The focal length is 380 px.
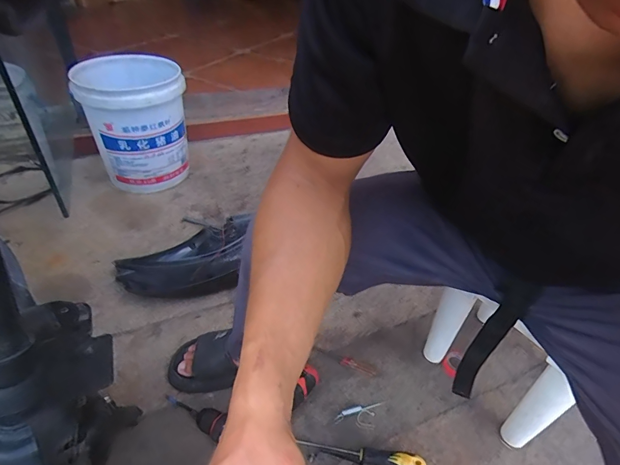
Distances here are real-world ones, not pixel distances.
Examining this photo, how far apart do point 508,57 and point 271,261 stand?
0.208m

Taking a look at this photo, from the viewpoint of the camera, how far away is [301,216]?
1.060 ft

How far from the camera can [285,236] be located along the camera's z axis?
0.315 m

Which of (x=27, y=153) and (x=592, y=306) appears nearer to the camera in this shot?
(x=592, y=306)

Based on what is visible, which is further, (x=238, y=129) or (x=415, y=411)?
(x=238, y=129)

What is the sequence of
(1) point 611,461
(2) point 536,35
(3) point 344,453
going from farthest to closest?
(3) point 344,453 → (1) point 611,461 → (2) point 536,35

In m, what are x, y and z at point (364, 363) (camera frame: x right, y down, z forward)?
(0.113, 0.272, 0.780)

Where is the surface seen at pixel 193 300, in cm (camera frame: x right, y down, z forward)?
(-26.8, 15.7, 86.7)

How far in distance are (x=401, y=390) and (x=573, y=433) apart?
0.316 metres

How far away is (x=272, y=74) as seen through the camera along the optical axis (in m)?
1.705

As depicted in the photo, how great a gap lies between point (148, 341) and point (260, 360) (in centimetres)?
61.6

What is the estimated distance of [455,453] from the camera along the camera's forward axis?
0.662 metres

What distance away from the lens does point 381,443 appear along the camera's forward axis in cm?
66.5

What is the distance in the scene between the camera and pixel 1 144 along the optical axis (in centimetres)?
112.3

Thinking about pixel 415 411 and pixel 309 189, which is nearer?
pixel 309 189

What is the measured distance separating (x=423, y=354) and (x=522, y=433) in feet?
0.716

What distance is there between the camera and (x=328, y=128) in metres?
0.283

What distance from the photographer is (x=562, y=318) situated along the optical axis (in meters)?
0.426

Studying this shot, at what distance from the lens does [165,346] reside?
0.778m

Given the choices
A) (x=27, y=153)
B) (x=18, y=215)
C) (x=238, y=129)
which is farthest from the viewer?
(x=238, y=129)

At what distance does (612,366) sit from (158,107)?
1060 millimetres

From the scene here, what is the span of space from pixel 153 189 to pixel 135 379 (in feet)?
1.999

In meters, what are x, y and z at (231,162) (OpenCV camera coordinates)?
(-0.282, -0.252, 1.344)
